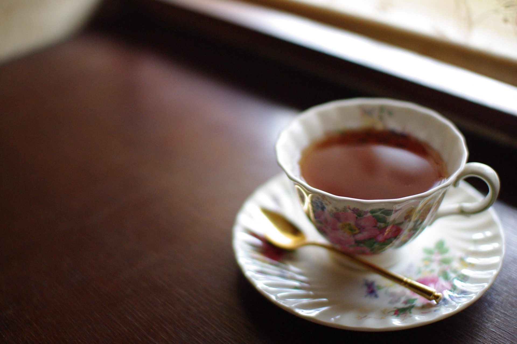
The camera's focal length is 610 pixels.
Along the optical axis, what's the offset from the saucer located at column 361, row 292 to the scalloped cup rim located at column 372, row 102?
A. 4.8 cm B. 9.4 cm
A

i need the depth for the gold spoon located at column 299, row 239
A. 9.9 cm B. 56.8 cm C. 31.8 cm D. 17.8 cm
C

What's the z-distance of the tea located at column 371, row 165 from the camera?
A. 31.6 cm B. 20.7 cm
A

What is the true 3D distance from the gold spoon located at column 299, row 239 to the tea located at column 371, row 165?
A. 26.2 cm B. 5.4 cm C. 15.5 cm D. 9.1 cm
B

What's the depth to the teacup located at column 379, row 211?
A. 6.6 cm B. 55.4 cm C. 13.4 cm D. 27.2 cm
D

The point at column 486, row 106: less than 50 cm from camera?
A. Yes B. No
A

